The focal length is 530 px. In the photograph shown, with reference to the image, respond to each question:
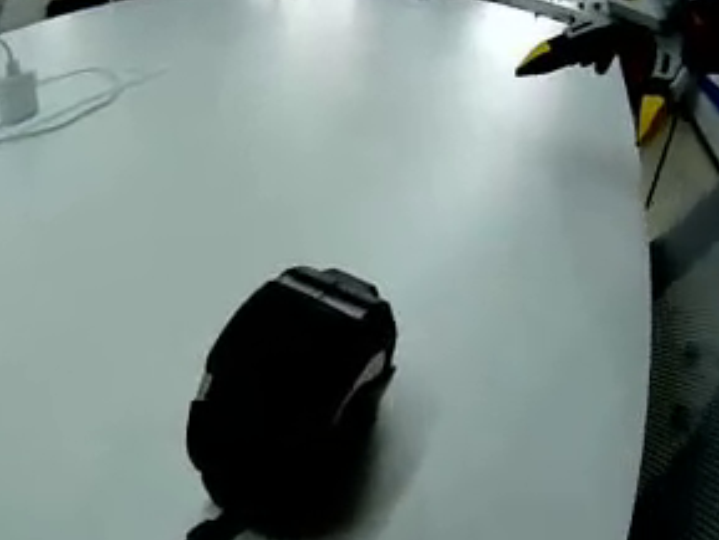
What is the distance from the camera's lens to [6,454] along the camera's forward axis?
18.2 centimetres

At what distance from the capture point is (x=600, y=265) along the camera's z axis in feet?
1.223

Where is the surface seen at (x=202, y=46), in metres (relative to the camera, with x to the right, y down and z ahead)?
(-0.223, -0.347, 0.729)

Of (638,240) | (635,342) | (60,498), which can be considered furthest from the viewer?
(638,240)

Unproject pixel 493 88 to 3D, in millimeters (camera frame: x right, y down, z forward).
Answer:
(196, -256, 701)

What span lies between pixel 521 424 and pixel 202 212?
245 mm

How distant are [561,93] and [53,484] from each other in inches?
32.25

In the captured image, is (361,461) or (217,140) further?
(217,140)

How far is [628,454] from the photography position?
23.6 cm

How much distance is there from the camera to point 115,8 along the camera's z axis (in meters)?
1.036

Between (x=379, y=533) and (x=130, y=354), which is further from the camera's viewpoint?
(x=130, y=354)

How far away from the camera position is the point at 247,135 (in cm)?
46.1

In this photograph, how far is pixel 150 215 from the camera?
34.1 cm

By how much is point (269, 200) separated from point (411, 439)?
21.1cm

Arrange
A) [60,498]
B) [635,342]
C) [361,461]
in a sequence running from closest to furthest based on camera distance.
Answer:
[60,498] < [361,461] < [635,342]

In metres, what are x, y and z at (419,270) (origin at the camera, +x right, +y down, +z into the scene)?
(0.037, 0.000, 0.330)

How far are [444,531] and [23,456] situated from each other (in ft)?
0.599

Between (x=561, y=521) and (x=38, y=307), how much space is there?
29.1 cm

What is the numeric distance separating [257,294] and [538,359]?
0.603 feet

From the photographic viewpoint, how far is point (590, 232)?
40.7cm

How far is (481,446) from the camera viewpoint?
229 mm

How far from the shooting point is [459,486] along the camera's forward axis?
0.693 feet

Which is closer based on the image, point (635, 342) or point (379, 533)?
point (379, 533)
